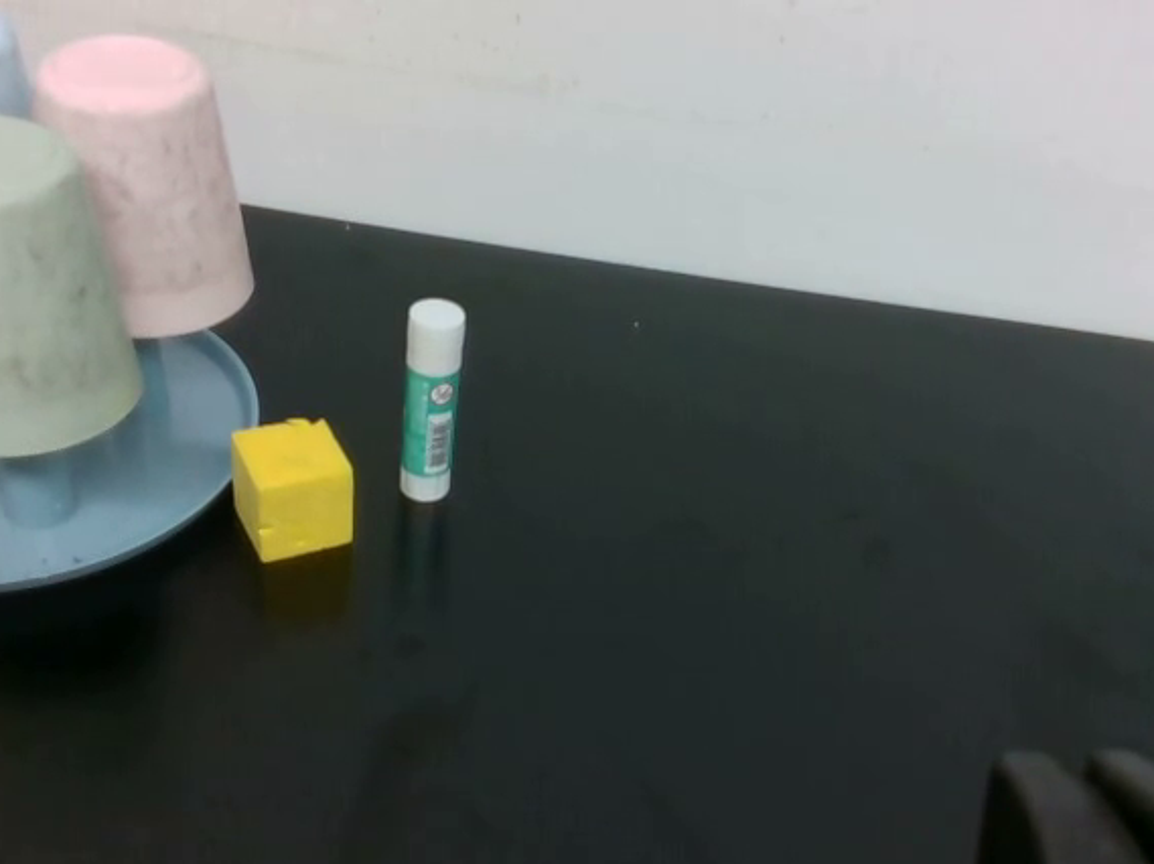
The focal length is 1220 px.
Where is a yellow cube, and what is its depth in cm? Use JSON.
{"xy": [293, 475], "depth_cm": 36.8}
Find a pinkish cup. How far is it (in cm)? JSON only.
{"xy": [130, 100], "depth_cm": 33.0}
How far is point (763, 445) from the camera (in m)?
0.465
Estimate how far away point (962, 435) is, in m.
0.490
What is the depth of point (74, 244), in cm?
29.6
